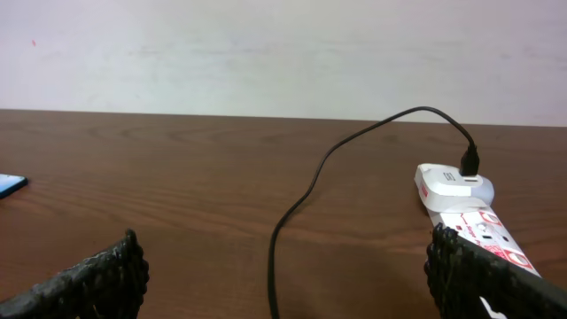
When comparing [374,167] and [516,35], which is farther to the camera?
[516,35]

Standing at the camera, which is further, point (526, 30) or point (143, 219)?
point (526, 30)

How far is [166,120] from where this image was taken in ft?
2.14

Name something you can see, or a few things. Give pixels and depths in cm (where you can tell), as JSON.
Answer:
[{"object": "socket", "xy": [465, 208], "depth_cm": 30.7}, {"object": "cable", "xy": [309, 190]}]

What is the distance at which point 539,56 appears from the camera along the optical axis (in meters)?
0.49

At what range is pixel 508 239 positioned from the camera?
28.1cm

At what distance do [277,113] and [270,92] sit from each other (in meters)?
0.05

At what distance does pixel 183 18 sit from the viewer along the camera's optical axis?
556 millimetres

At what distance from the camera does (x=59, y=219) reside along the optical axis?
0.38 m

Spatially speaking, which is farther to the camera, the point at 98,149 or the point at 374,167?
the point at 98,149

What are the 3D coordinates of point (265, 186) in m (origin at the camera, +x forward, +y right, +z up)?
(0.416, -0.022, -0.041)

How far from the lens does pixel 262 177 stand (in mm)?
436

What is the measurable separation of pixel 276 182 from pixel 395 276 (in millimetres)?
204

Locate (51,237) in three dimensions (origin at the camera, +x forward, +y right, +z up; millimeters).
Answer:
(351, -283, -97)

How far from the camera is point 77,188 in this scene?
0.44m

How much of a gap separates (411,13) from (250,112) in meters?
0.36

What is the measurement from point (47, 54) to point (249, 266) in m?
0.70

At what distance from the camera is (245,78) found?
0.60 m
